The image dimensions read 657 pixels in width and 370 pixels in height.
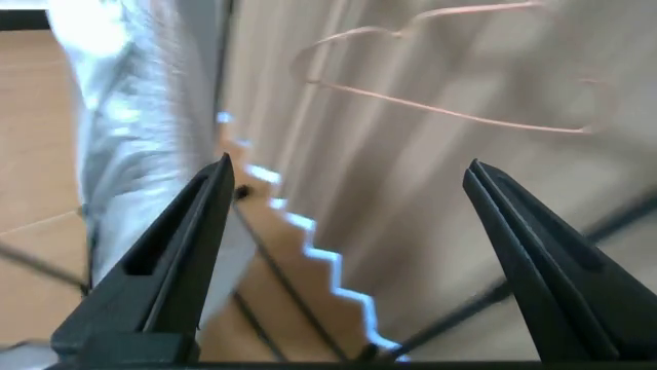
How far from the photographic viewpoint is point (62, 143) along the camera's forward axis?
129.9 cm

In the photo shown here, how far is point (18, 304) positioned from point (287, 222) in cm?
81.0

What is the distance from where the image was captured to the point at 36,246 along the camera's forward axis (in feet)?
3.436

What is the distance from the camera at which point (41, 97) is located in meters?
1.407

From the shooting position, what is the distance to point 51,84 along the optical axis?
1.463m

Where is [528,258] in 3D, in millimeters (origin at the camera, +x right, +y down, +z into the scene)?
(68, 25, 112)

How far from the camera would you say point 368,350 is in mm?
1057

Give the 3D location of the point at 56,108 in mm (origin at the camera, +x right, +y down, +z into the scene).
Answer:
(-1139, -327, 1393)

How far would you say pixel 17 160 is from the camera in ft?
3.958

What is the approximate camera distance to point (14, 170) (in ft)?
3.886

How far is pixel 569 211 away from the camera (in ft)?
1.705

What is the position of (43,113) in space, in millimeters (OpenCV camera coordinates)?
(-1167, -298, 1360)

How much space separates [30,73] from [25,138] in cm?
40.4

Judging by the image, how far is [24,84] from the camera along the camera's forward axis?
142.6cm
